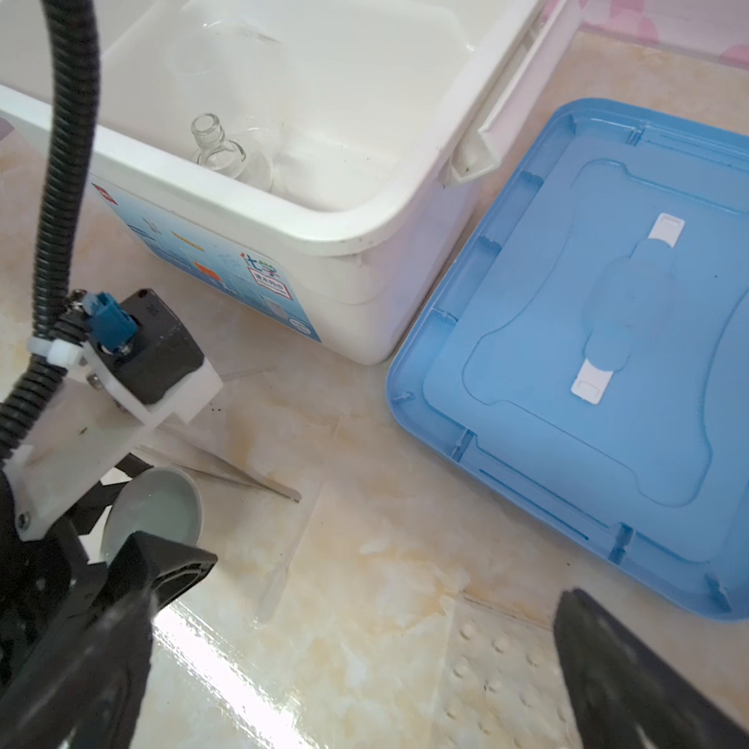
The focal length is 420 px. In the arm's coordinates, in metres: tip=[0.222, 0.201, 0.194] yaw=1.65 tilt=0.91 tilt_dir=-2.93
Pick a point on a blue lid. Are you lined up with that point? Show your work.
Blue lid: pixel (627, 360)
Where the gripper would land if lowered vertically: (396, 594)
Error right in the picture ≈ 0.166 m
Error up in the picture ≈ 0.136 m
Picture right, in the arm's axes = (cos(yaw), sin(yaw)) = (cos(1.65), sin(1.65)) = (-0.079, 0.997)
Picture up, in the arm's axes = (-sin(yaw), cos(yaw)) = (-0.997, -0.079)
Move = error right × picture right + error up × picture up = 0.166 × (-0.079, 0.997) + 0.136 × (-0.997, -0.079) = (-0.149, 0.155) m
Target = tip + move = (0.222, 0.201) + (-0.149, 0.155) = (0.073, 0.356) m
Length of the move = √((-0.149)² + 0.155²) = 0.215 m
Lined up (within 0.02 m)? 0.215 ≥ 0.02, so no
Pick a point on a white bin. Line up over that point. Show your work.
White bin: pixel (382, 95)
Where the gripper would land if lowered vertically: (396, 594)
Error right in the picture ≈ 0.010 m (as if seen from straight overhead; perspective puts the point's pixel left of the landing spot)
Error up in the picture ≈ 0.349 m
Picture right, in the arm's axes = (cos(yaw), sin(yaw)) = (cos(1.65), sin(1.65)) = (-0.079, 0.997)
Picture up, in the arm's axes = (-sin(yaw), cos(yaw)) = (-0.997, -0.079)
Move = error right × picture right + error up × picture up = 0.010 × (-0.079, 0.997) + 0.349 × (-0.997, -0.079) = (-0.349, -0.018) m
Target = tip + move = (0.222, 0.201) + (-0.349, -0.018) = (-0.127, 0.183) m
Length of the move = √((-0.349)² + (-0.018)²) = 0.349 m
Lined up before the move (within 0.02 m)? 0.349 ≥ 0.02, so no
